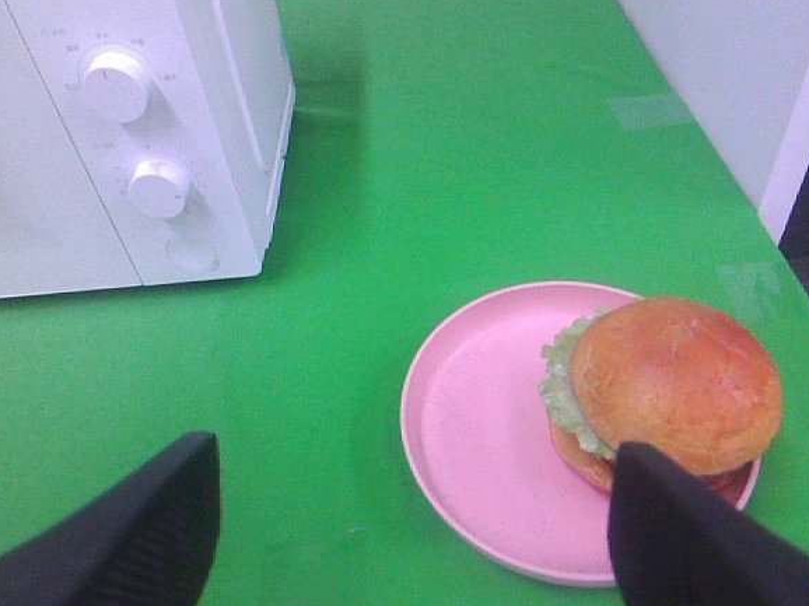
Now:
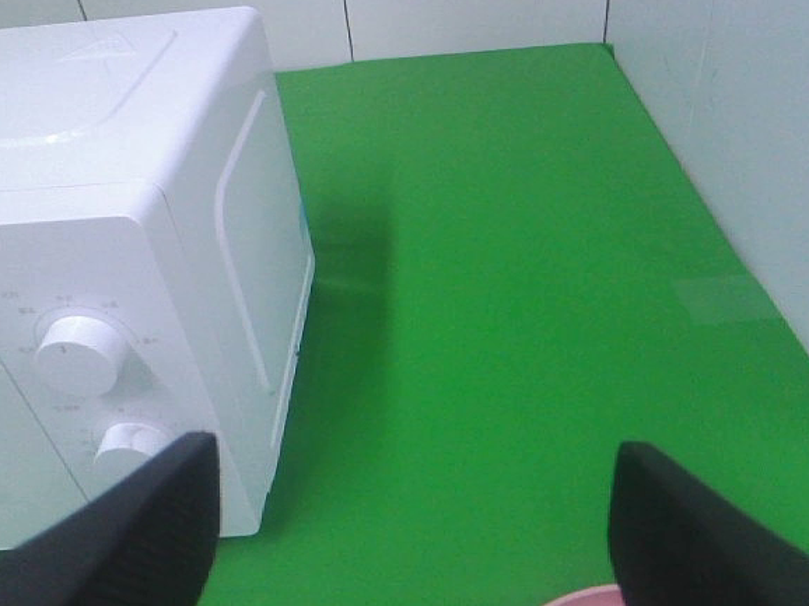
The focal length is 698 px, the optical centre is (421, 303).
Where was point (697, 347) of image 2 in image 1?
[623, 145]
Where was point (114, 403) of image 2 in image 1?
[142, 140]
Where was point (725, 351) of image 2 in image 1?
[646, 147]
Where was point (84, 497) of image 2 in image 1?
[118, 237]
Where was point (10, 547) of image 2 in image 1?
[56, 291]
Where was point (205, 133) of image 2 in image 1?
out of view
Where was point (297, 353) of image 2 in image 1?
[284, 156]
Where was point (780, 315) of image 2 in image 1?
[694, 120]
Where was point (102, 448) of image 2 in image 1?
[134, 178]
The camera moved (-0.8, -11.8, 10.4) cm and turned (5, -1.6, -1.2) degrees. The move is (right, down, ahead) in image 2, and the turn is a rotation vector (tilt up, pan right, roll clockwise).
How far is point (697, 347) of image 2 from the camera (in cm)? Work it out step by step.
Match in image 1: (623, 145)
Lens distortion: small
Without the rotation = (623, 145) rotated by (-5, 1.6, 1.2) degrees = (644, 211)
Disparity in y = 211 - 347 = -136 px
Pixels from centre = 211 - 303 = -92 px
Depth = (focal length * move down - pixels from centre * move ahead) / disparity = (698 * (-11.8) - (-92) * 10.4) / (-136) = (-8236.4 - (-956.8)) / (-136) = -7279.6 / (-136) = 53.5 cm
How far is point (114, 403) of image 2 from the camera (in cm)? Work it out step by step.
Match in image 1: (142, 140)
Lens distortion: small
Without the rotation = (142, 140) rotated by (-5, 1.6, 1.2) degrees = (171, 199)
Disparity in y = 199 - 403 = -204 px
Pixels from centre = 199 - 303 = -104 px
Depth = (focal length * move down - pixels from centre * move ahead) / disparity = (698 * (-11.8) - (-104) * 10.4) / (-204) = (-8236.4 - (-1081.6)) / (-204) = -7154.8 / (-204) = 35.1 cm
